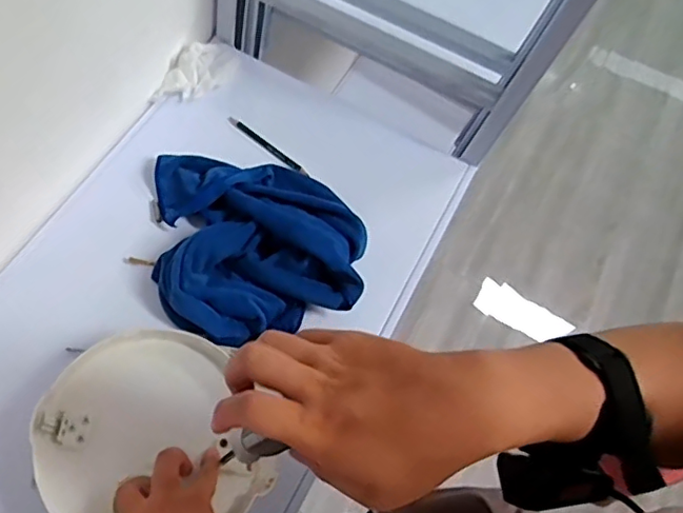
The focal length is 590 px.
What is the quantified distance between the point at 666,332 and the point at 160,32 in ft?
2.06

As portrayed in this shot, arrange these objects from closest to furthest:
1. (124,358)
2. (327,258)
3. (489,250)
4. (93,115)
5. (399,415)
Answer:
(399,415), (124,358), (327,258), (93,115), (489,250)

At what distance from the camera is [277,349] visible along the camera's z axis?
1.161ft

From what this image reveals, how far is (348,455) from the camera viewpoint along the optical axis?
32.8 centimetres

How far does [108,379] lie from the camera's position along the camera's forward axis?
0.54 meters

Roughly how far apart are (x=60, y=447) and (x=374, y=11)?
625mm

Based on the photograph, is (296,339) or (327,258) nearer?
(296,339)

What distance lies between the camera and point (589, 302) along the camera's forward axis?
6.403 ft

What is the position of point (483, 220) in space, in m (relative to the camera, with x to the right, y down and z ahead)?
(0.434, -0.113, 1.972)

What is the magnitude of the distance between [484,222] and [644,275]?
0.50m

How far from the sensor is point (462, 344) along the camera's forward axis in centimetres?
181.4

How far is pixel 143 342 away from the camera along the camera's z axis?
0.56m

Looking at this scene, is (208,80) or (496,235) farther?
(496,235)

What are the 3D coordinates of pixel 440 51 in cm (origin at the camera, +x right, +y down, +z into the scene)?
(11.7, -25.3, 75.9)

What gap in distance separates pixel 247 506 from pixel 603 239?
1791 mm

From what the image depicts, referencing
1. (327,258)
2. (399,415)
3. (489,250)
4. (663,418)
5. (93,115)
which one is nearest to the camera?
(399,415)

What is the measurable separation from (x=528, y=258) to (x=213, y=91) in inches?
56.43

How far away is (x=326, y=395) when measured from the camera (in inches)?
13.24

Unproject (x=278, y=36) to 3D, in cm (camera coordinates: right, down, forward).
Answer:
(-10.9, -37.6, 100.3)

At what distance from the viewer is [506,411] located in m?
0.34

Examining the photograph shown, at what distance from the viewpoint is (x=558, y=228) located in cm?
202.8

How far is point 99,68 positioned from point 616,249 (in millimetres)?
1760

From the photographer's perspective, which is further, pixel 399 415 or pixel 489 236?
pixel 489 236
